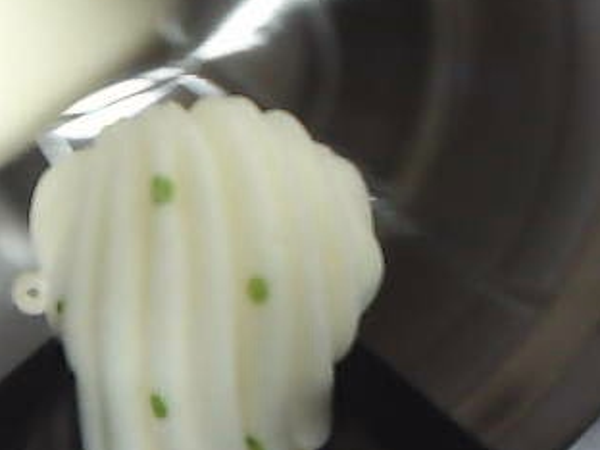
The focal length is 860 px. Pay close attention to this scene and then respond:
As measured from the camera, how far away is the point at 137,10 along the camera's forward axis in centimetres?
14.7

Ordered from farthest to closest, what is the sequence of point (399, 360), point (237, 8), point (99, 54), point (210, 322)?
point (237, 8)
point (399, 360)
point (99, 54)
point (210, 322)

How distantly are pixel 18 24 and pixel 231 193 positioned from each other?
5.4 centimetres

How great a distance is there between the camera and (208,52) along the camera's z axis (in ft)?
0.739

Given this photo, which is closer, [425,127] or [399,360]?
[399,360]

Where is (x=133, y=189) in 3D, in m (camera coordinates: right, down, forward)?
(-0.020, -0.004, 0.104)

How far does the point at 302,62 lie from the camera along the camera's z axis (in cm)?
23.2

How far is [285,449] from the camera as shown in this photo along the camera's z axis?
0.107 m

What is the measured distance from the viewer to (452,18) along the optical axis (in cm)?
21.7

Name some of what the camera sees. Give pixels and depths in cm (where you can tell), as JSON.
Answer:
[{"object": "pleated bun", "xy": [210, 335], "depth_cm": 10.2}, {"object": "steel pot", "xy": [527, 64]}]

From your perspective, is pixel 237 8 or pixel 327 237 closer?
pixel 327 237

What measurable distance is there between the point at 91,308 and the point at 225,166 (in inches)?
0.93

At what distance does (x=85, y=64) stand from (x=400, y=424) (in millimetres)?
79

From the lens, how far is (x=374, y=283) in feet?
0.373

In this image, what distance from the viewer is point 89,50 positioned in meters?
0.139

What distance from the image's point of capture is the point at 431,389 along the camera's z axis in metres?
0.168

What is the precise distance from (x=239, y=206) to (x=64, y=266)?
0.024 metres

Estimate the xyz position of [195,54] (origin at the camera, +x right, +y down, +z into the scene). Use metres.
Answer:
(-0.027, -0.045, 0.225)
